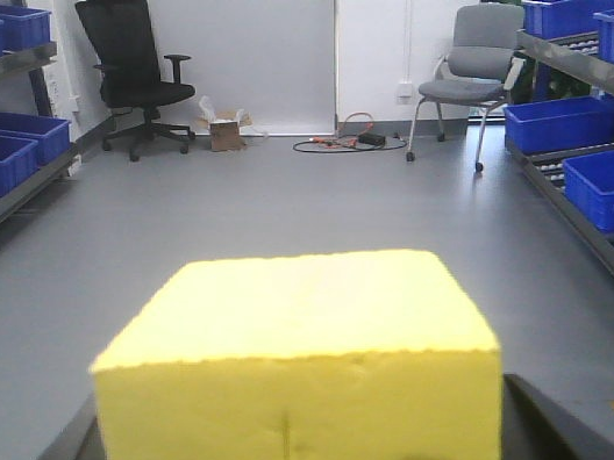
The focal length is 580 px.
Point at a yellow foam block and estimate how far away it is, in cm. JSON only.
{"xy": [299, 394], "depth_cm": 7.6}
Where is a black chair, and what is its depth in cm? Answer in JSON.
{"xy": [135, 69], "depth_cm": 380.2}
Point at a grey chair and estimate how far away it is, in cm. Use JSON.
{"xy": [468, 69], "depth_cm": 356.6}
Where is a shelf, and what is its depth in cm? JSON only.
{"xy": [7, 208], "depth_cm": 258.9}
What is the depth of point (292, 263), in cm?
11.0
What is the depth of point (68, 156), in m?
3.188
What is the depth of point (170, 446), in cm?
7.9
